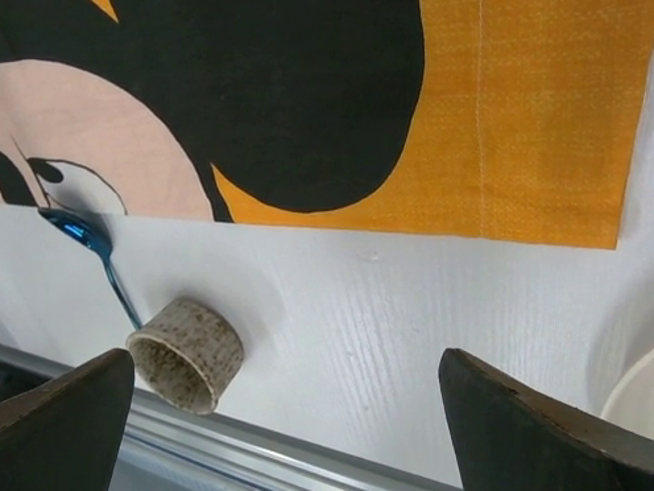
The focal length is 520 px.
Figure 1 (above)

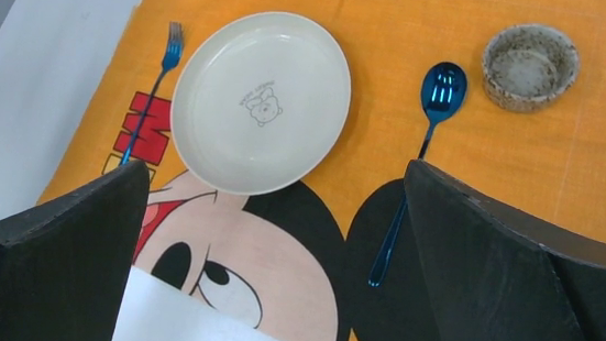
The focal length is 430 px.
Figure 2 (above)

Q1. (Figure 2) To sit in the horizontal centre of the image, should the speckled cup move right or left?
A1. left

